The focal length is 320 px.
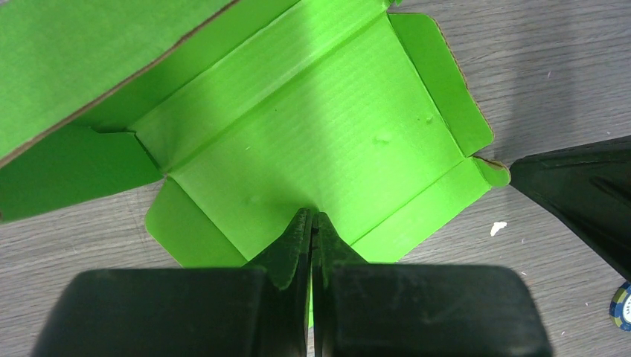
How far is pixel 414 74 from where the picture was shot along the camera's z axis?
0.467ft

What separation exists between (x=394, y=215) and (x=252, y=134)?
0.078 meters

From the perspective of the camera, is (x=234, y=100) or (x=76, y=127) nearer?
(x=76, y=127)

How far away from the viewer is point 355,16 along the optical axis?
0.435ft

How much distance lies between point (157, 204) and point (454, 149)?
135 mm

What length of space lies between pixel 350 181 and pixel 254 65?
65 millimetres

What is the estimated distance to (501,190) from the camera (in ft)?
0.555

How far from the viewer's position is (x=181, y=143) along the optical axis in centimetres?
13.1

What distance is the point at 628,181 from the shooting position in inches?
4.56

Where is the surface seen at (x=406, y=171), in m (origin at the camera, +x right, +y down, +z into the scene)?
(0.043, -0.004, 0.153)

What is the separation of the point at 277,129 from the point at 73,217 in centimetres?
9.3

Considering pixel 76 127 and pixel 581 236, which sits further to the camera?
pixel 581 236

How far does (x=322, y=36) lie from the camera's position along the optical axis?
0.433ft

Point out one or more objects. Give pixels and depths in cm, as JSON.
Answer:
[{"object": "sheet", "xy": [320, 127], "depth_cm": 14.1}]

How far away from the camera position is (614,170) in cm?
11.8

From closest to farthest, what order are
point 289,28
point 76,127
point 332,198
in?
point 76,127 < point 289,28 < point 332,198

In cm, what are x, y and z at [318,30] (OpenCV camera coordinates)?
(0.1, -6.2, 13.1)

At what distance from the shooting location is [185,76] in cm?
12.0
